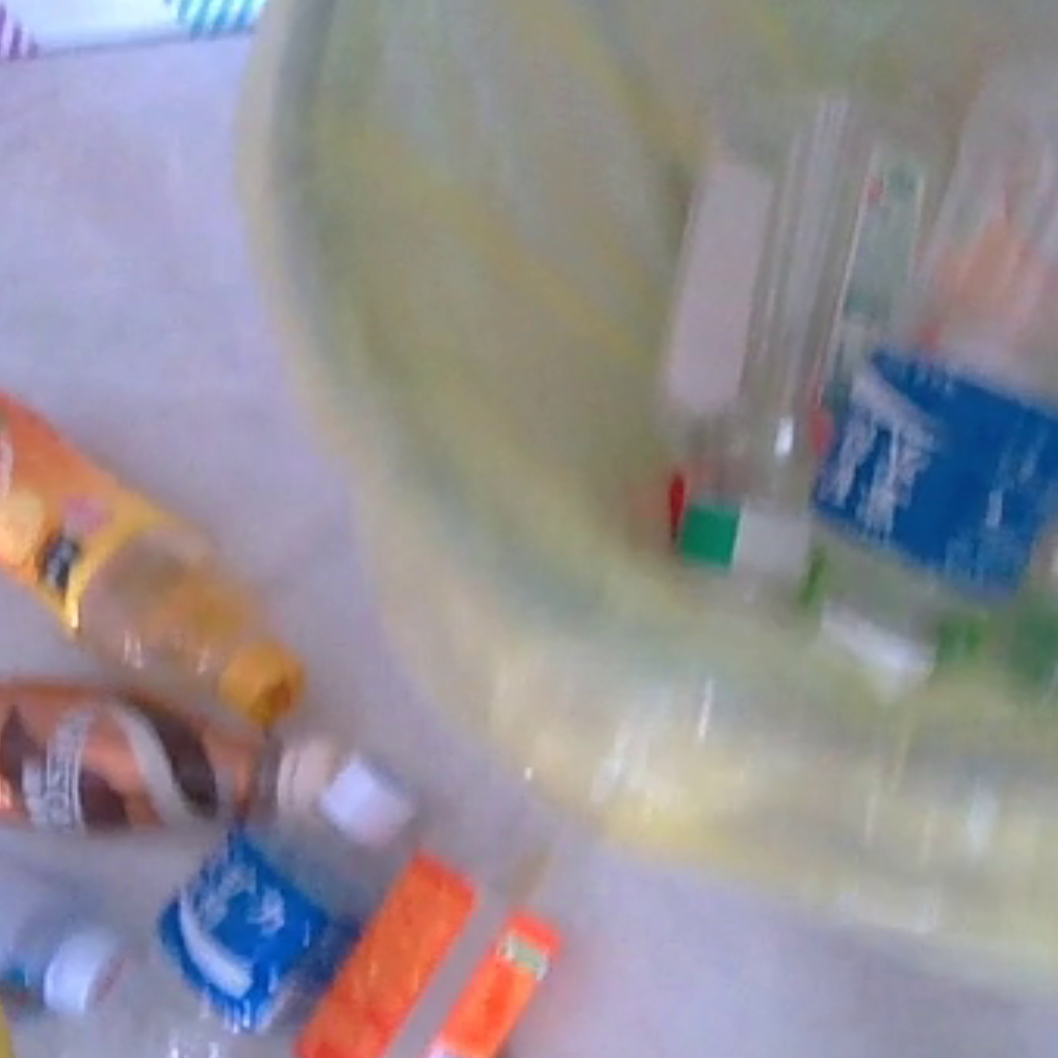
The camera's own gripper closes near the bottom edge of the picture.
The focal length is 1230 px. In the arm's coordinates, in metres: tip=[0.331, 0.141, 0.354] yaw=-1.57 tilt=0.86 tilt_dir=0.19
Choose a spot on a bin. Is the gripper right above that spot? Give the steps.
Bin: pixel (550, 697)
Spot straight below the gripper: (829, 1039)
Gap right in the image ≈ -0.022 m
Gap up in the image ≈ 0.044 m
Image right, in the arm's axes = (cos(yaw), sin(yaw)) = (cos(-1.57), sin(-1.57)) = (0.001, -1.000)
Image up, in the arm's axes = (-sin(yaw), cos(yaw)) = (1.000, 0.001)
Move = gap right * image right + gap up * image up = -0.022 * (0.001, -1.000) + 0.044 * (1.000, 0.001) = (0.044, 0.022) m
Target = tip + move = (0.331, 0.141) + (0.044, 0.022) = (0.375, 0.163) m
Length of the move = sqrt(0.044^2 + 0.022^2) = 0.049 m
Lined up (within 0.02 m)? 0.049 >= 0.02, so no
